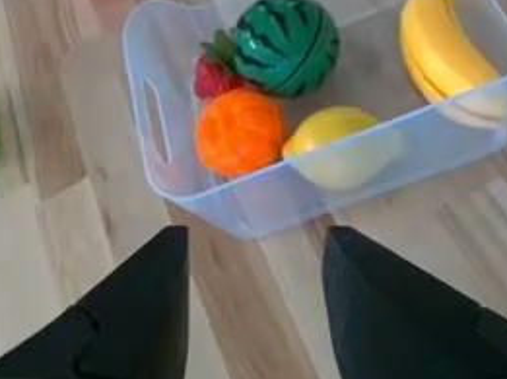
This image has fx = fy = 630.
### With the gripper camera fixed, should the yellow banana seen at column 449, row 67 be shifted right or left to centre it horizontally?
Left

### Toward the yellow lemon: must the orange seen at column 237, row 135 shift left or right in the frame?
Right

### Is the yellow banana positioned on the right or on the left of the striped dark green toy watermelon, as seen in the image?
Right

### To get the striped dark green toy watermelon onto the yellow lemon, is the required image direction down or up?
Down

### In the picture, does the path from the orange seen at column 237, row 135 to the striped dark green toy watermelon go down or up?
Up

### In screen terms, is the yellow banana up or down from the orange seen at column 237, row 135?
Up

